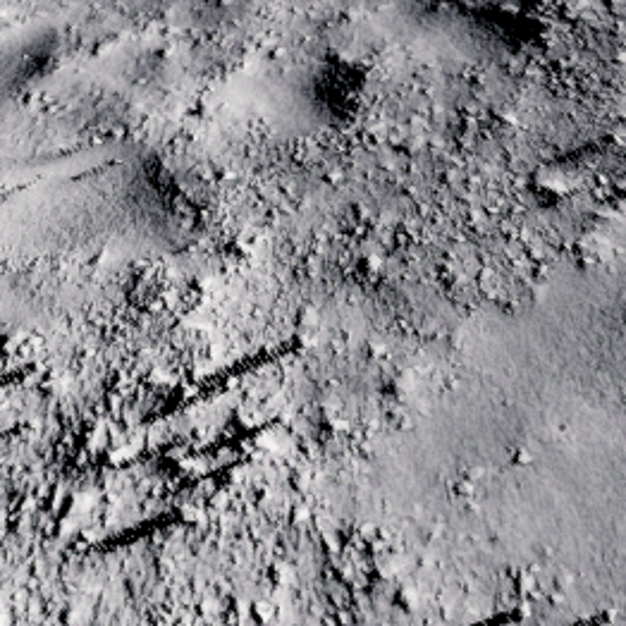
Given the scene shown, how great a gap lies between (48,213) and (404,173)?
1610 mm

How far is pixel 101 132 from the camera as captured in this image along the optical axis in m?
3.99

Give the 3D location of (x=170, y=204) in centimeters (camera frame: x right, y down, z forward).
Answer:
(-63, -51, 353)

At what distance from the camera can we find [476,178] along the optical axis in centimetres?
331

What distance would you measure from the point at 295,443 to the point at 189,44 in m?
3.00

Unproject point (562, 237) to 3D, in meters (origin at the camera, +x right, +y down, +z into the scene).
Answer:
(1.01, -0.31, 2.95)

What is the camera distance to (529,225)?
3.04m

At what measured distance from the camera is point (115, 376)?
9.42 ft

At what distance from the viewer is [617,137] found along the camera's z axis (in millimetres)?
3212

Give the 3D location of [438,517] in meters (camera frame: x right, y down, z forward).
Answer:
(0.39, 0.60, 2.33)

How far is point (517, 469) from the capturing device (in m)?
2.37

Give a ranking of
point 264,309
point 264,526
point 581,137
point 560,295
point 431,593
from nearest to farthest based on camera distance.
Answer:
point 431,593, point 264,526, point 560,295, point 264,309, point 581,137

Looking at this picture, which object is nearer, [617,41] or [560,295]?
[560,295]

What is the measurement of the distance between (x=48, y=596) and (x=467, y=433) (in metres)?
1.31

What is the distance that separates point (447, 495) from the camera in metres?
2.37

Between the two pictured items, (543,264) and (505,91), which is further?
(505,91)

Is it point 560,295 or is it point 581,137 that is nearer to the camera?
point 560,295

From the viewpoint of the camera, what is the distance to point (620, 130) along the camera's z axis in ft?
10.8

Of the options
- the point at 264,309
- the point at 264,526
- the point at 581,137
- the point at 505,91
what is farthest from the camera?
the point at 505,91

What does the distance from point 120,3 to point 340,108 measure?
2.22 meters

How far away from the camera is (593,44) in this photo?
378 cm

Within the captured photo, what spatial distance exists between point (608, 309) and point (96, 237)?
2.14 meters

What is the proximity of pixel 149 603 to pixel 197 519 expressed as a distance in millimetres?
265
